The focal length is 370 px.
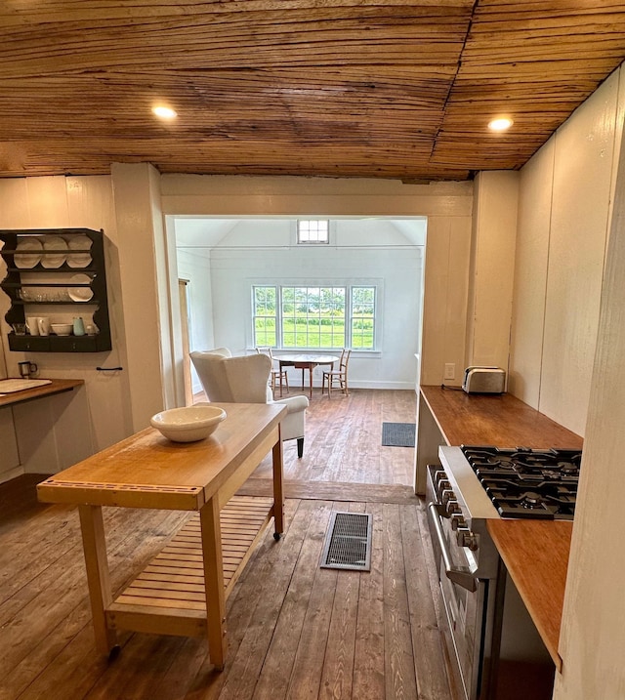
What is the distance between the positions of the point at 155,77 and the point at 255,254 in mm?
5782

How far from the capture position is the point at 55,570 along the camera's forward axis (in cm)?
207

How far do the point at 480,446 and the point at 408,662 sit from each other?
37.7 inches

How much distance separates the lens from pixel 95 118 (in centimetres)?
190

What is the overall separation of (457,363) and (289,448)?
6.77 feet

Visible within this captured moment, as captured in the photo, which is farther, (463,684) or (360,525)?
(360,525)

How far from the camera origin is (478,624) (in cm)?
106

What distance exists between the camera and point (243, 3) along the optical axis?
1113 mm

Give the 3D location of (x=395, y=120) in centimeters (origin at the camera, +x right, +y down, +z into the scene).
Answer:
(42, -117, 187)

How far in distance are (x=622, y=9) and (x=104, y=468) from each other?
2.34 metres

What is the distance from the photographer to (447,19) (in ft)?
3.84

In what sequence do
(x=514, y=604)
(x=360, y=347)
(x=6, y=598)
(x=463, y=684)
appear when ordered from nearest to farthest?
(x=514, y=604) < (x=463, y=684) < (x=6, y=598) < (x=360, y=347)

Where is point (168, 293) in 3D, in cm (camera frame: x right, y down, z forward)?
(-113, -44, 286)

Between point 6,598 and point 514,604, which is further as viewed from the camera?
point 6,598

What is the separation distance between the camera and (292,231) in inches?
275

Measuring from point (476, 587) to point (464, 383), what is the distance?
5.55 ft

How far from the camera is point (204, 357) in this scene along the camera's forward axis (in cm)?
330

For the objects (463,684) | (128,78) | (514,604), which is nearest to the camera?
(514,604)

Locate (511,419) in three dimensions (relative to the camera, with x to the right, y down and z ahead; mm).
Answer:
(1057, 369, 1941)

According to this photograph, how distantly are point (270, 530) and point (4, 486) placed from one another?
90.3 inches

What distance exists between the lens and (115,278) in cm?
286

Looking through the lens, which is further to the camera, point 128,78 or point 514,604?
point 128,78

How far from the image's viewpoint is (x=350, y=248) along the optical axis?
22.9 ft
